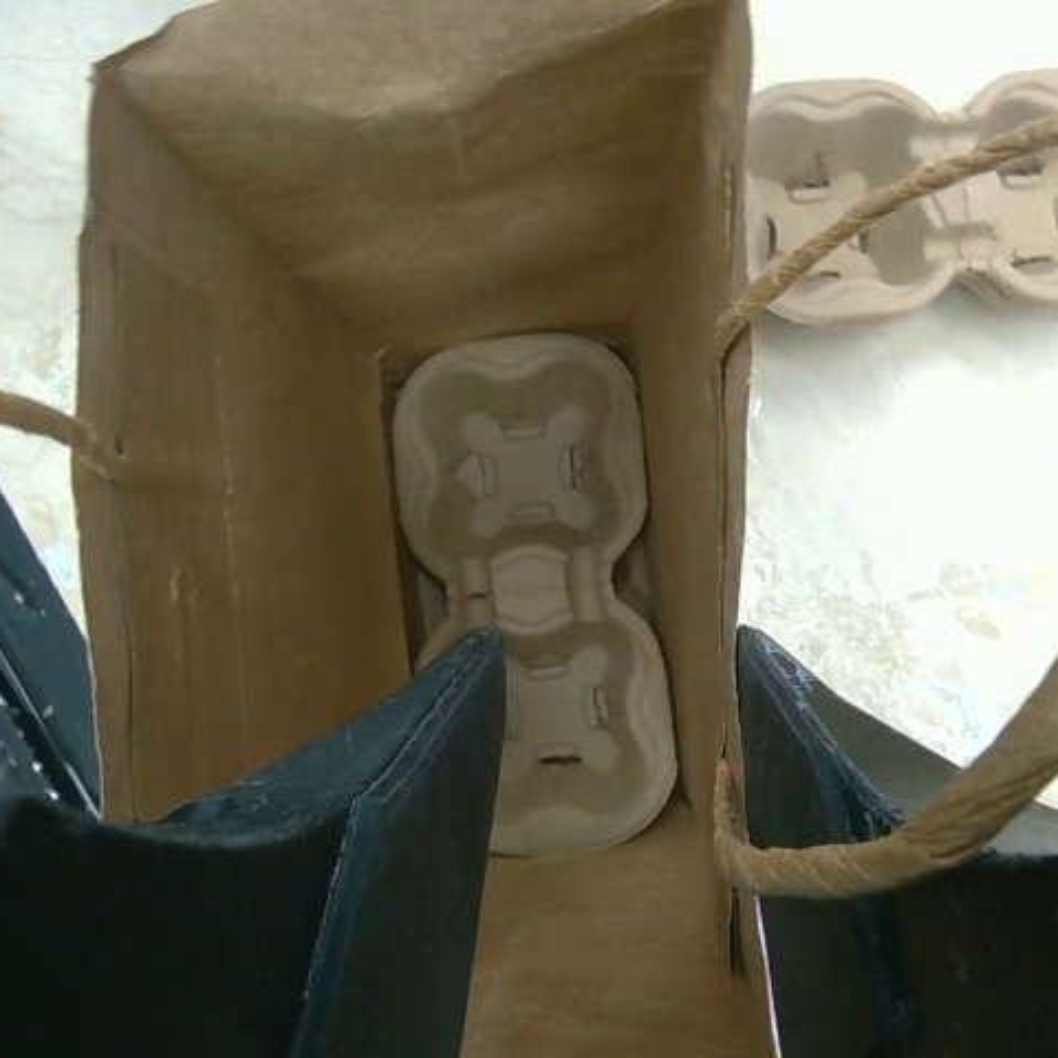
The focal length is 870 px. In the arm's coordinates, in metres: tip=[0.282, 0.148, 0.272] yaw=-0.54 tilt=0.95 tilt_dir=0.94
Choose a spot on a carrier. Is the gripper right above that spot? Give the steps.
Carrier: pixel (532, 598)
Spot straight below the gripper: (560, 621)
Error right in the picture ≈ -0.011 m
Error up in the picture ≈ 0.009 m
Picture right, in the arm's axes = (cos(yaw), sin(yaw)) = (cos(-0.54), sin(-0.54)) = (0.858, -0.514)
Picture up, in the arm's axes = (-sin(yaw), cos(yaw)) = (0.514, 0.858)
Move = error right × picture right + error up × picture up = -0.011 × (0.858, -0.514) + 0.009 × (0.514, 0.858) = (-0.005, 0.013) m
Target = tip + move = (0.282, 0.148) + (-0.005, 0.013) = (0.277, 0.161) m
Distance to move = √((-0.005)² + 0.013²) = 0.014 m
Lined up (within 0.02 m)? 0.014 < 0.02, so yes
